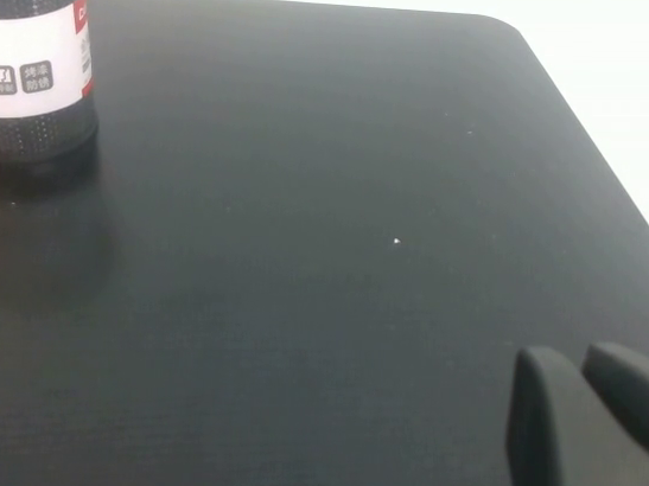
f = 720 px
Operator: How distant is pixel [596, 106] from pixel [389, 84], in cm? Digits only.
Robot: 19.1
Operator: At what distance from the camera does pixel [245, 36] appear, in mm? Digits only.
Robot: 522
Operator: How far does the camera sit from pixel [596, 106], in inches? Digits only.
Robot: 22.9
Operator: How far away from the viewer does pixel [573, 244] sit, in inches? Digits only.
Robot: 15.0
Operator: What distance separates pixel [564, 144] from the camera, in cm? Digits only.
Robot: 46.3
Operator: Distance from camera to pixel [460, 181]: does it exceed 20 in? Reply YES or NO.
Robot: NO.
